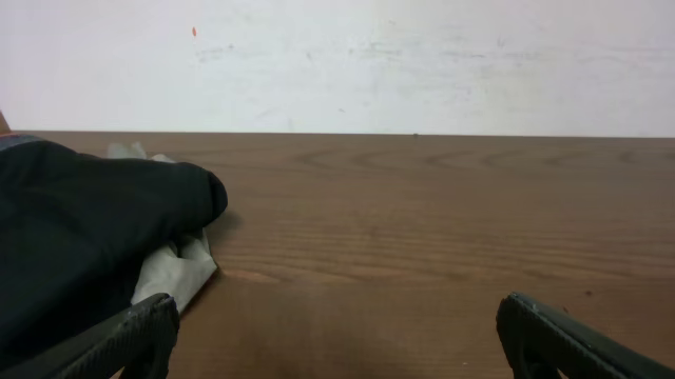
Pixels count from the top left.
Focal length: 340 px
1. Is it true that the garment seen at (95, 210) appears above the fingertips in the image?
Yes.
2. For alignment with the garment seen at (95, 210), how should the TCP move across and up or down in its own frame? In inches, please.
Move 7.0 in left and 2.0 in down.
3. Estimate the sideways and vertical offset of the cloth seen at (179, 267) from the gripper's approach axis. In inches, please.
Go 4.9 in left and 3.9 in down.
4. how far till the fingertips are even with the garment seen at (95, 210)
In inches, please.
5.7 in forward.
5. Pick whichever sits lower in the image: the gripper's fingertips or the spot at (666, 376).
The spot at (666, 376) is lower in the image.
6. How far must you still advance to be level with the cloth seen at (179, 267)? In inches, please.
5.5 in.
